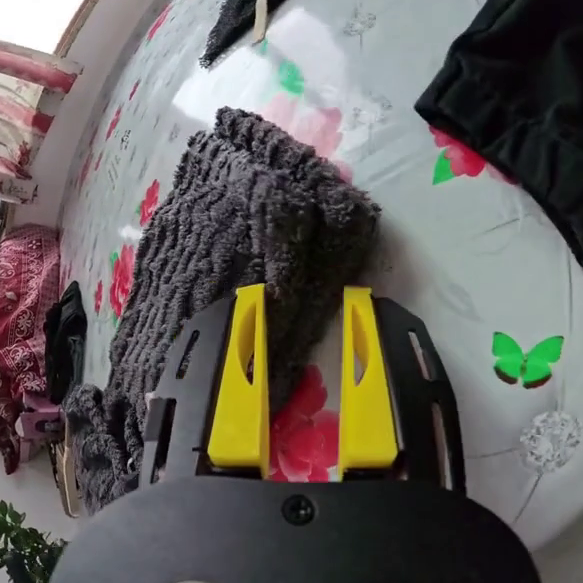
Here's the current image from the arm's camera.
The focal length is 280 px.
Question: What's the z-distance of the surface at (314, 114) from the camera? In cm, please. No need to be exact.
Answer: 20 centimeters, roughly.

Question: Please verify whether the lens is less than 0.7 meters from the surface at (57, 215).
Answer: no

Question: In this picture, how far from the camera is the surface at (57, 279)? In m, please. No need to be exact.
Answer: 1.18 meters from the camera.

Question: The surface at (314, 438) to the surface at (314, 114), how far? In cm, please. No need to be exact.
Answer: It's about 24 centimeters.

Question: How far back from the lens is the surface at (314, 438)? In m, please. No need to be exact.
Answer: It's 0.16 meters away.

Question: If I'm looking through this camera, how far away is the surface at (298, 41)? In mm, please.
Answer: Roughly 224 millimeters from the viewpoint.

